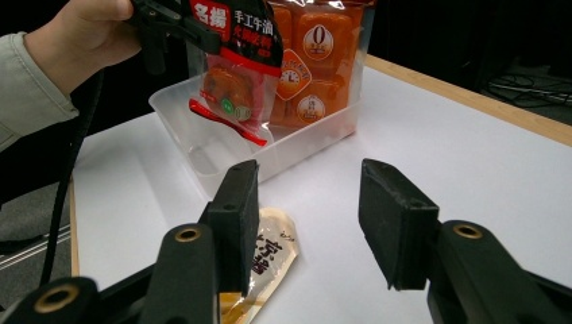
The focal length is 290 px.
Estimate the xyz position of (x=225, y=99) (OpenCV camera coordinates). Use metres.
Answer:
(-0.064, -0.067, 0.315)

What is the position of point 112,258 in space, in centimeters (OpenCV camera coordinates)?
(-17.3, 9.7, 29.1)

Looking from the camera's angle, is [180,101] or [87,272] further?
[180,101]

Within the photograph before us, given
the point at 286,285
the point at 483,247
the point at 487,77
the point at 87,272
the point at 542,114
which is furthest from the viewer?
the point at 487,77

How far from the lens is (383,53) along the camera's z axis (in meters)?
1.548

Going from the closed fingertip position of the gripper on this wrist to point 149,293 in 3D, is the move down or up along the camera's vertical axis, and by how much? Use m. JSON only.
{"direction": "down", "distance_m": 0.017}

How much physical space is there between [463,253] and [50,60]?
413 mm

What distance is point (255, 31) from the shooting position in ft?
0.871

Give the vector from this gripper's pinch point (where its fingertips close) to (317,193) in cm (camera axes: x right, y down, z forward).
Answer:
(2.6, 2.8, 20.8)

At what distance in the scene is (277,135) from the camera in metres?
0.401

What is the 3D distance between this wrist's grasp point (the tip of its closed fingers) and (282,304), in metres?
0.164

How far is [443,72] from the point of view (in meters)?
1.522

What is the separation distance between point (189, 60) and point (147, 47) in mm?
58

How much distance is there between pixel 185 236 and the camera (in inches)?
2.75

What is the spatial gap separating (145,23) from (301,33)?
16.8cm

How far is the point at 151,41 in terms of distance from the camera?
33.8 cm

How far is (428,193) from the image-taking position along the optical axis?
30.2 cm

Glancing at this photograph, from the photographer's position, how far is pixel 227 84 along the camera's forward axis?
305 millimetres

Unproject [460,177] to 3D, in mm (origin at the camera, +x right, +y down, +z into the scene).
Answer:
(188, 17, 313)

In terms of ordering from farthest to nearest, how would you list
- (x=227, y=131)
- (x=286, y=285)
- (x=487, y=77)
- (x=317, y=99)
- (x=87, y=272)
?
1. (x=487, y=77)
2. (x=227, y=131)
3. (x=317, y=99)
4. (x=87, y=272)
5. (x=286, y=285)

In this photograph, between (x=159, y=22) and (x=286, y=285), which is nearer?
(x=286, y=285)

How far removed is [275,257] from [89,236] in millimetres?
212

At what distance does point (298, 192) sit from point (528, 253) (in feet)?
0.687

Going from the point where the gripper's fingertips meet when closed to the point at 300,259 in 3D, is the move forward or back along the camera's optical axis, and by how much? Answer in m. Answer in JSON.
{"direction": "forward", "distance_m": 0.152}

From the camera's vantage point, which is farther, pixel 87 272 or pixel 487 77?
pixel 487 77

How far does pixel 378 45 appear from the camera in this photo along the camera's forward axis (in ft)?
4.968
